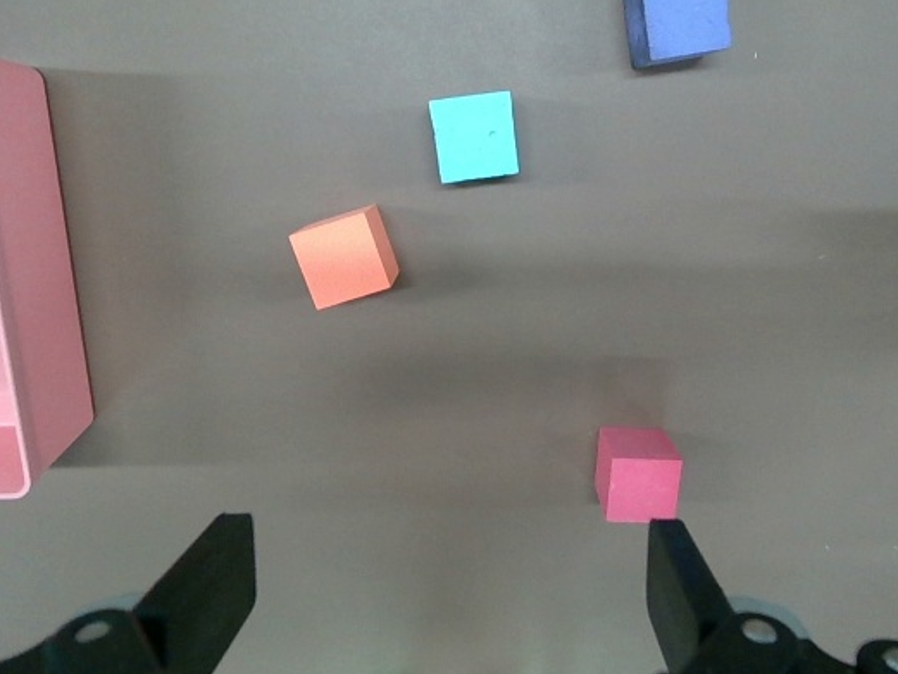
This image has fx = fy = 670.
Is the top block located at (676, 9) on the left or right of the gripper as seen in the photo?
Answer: Right
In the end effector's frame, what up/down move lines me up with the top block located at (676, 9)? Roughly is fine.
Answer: Up: 22 cm
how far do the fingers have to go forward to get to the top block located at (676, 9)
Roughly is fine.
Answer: 32 cm
